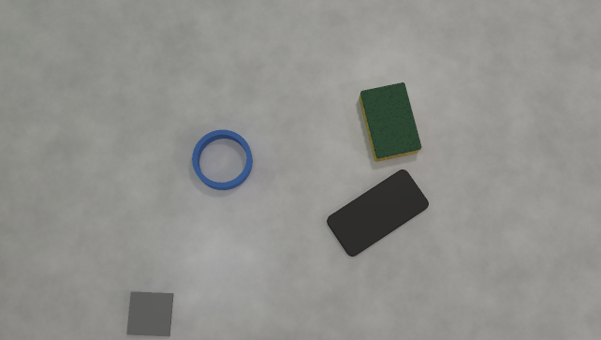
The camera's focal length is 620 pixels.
**Question:** Find the depth of point x=373, y=147. (Unit: inches) Number only.
**Answer:** 37.6

**Question:** How far off is the phone at pixel x=377, y=213 from whoever took this picture in inches? Number only.
**Answer:** 37.5

**Question:** At what distance from the camera does point x=172, y=146 appear in inches? Number only.
**Answer:** 38.6

**Question:** Determine whether the tile at pixel x=150, y=314 is positioned at a distance of less than 20 inches from the camera. Reply YES or NO.
**Answer:** NO

**Question:** Point x=420, y=199 is how far from the camera in inches? Number only.
**Answer:** 37.7

**Question:** What's the distance from my viewpoint to the sponge at pixel x=389, y=122 in inches? Number only.
**Answer:** 37.8

**Question:** What's the distance to point x=347, y=222 from the camera position in inches? Number only.
**Answer:** 37.3

**Question:** How far back from the lens is point x=550, y=6 in inches? Number only.
**Answer:** 41.0

